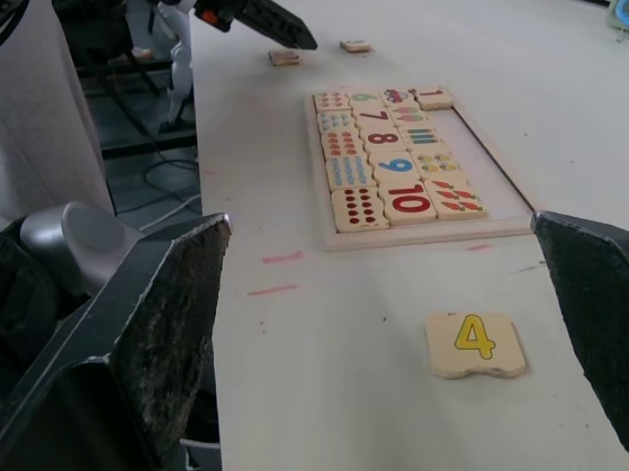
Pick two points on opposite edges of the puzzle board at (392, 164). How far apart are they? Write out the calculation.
True size ≈ 12.6 cm
Edge pixels: (313, 171), (500, 156)
Size in the image = √((500 − 313)² + (171 − 156)²) = 188 px
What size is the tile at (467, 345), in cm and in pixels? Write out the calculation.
True size ≈ 3.6 cm
Edge pixels: (428, 345), (519, 345)
Size in the image = 519 − 428 = 91 px
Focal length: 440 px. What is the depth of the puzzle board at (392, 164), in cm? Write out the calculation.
Depth = focal length × true size ÷ size in the image = 440 × 12.6 ÷ 188 = 29.5 cm
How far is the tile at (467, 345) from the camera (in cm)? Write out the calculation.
Depth = focal length × true size ÷ size in the image = 440 × 3.6 ÷ 91 = 17.4 cm
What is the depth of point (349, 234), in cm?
23.5
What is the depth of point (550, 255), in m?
0.097
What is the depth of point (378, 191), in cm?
26.1
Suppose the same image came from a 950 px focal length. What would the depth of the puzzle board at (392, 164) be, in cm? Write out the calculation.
Depth = focal length × true size ÷ size in the image = 950 × 12.6 ÷ 188 = 63.7 cm
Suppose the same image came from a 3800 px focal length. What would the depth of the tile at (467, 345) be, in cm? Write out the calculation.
Depth = focal length × true size ÷ size in the image = 3800 × 3.6 ÷ 91 = 150.3 cm
